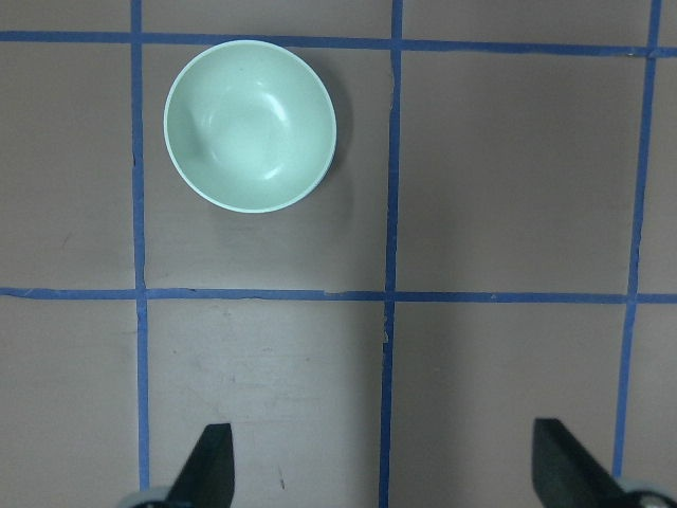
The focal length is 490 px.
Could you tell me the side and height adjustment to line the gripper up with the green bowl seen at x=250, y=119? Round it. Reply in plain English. 10 centimeters left and 15 centimeters up should do it.
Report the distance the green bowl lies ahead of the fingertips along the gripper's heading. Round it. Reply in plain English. Approx. 31 centimeters.
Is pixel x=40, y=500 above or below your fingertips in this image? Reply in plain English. Pixel x=40, y=500 appears below the fingertips in the image.
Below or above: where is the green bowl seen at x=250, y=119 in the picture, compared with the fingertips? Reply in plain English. In the picture, the green bowl seen at x=250, y=119 is above the fingertips.
